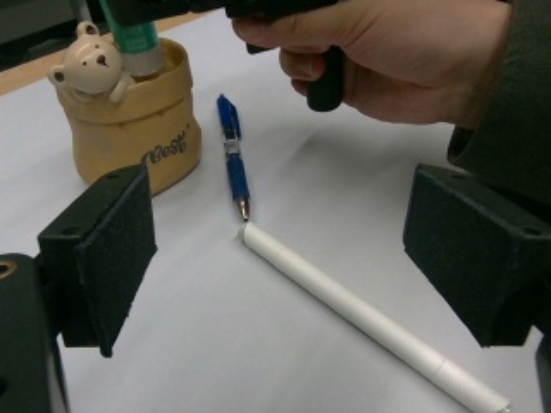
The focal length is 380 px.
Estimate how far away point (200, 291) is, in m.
0.199
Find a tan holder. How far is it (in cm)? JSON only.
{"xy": [135, 131], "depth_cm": 21.1}
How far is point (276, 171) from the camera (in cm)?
26.7
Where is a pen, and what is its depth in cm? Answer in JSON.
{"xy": [226, 109], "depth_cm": 30.7}
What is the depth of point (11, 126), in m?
0.312
